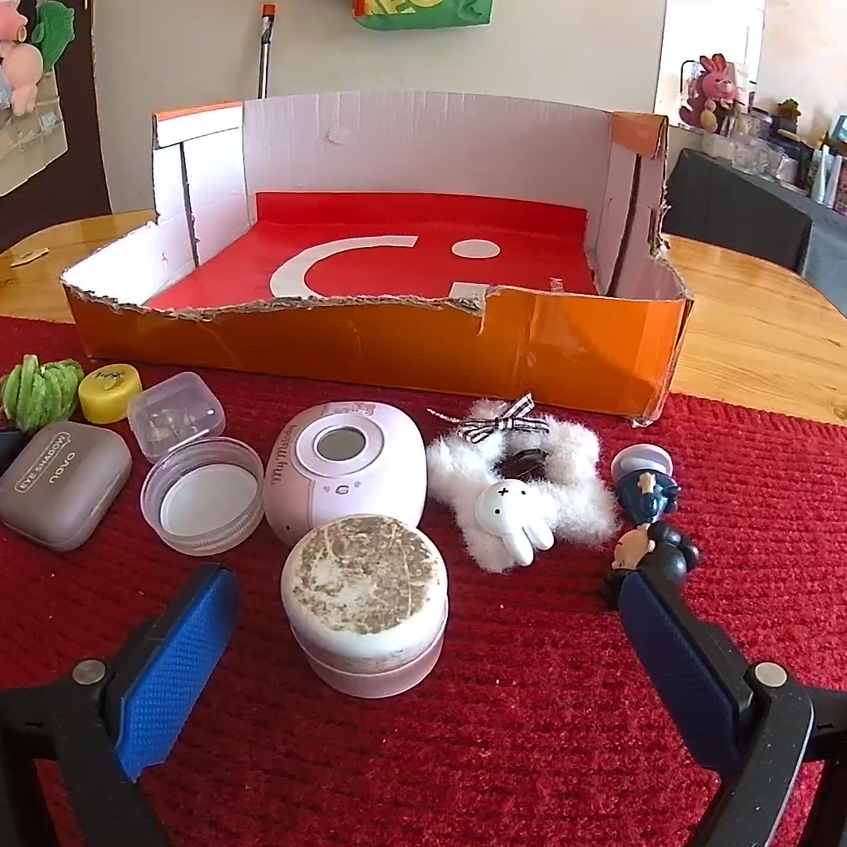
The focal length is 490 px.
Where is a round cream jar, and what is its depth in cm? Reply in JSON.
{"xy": [365, 605], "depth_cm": 9.3}
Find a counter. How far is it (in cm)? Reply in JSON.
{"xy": [776, 326], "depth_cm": 26.9}
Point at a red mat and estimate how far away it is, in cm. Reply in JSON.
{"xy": [784, 561], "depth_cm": 12.8}
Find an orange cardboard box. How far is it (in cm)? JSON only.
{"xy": [384, 342], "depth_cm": 16.4}
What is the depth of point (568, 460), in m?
0.148
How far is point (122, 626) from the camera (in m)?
0.113
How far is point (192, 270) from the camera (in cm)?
28.8
